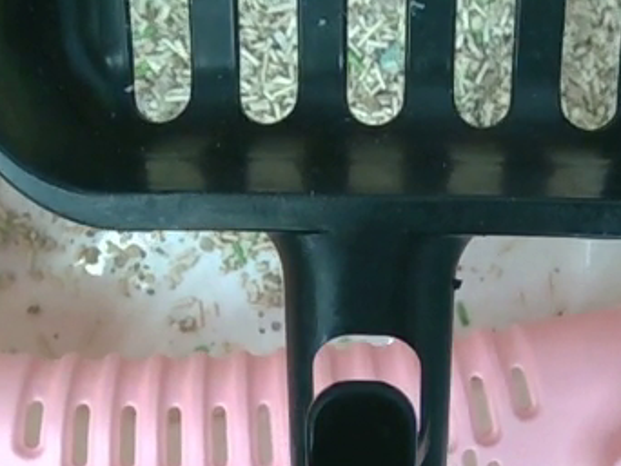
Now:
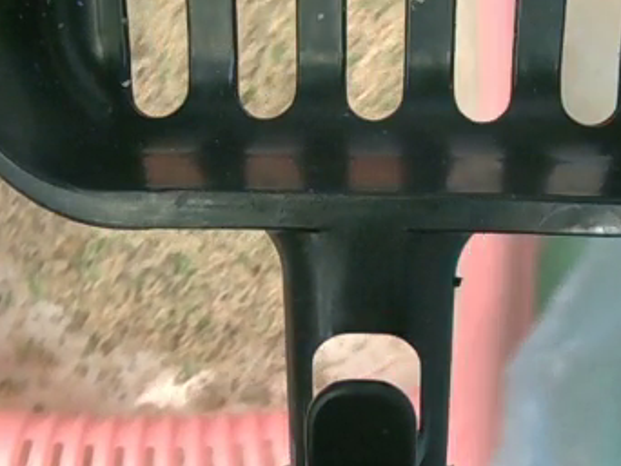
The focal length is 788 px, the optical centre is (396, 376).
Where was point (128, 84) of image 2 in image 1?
moved
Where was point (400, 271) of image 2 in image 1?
moved
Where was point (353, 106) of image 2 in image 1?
moved
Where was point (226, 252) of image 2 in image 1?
hidden
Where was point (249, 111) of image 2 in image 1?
moved
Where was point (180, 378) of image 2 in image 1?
[232, 263]
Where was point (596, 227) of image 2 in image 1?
moved
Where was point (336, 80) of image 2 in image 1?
moved
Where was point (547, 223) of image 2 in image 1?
moved
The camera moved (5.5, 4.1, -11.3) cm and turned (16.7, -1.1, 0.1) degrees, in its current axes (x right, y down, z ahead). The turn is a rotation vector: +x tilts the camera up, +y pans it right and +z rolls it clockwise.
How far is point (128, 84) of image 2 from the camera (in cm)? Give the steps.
Match in image 1: it moved, so can't triangulate
Depth ~ 11.5 cm
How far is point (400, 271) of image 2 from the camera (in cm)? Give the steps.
Match in image 1: it moved, so can't triangulate
Depth ~ 10.5 cm
